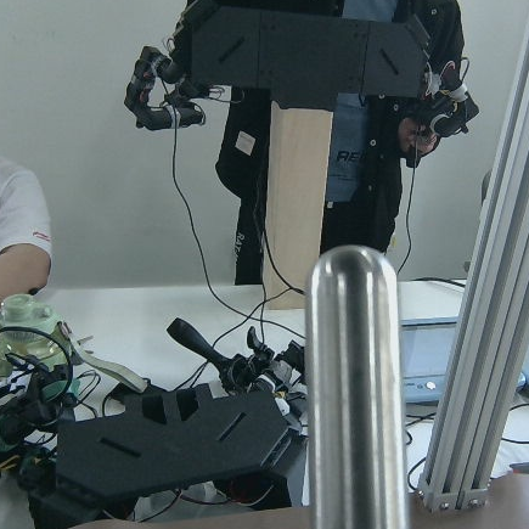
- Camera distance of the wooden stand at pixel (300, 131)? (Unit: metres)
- Maybe 1.008 m.
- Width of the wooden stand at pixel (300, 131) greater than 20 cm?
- no
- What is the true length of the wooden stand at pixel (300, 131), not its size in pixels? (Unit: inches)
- It measures roughly 13.4 in.
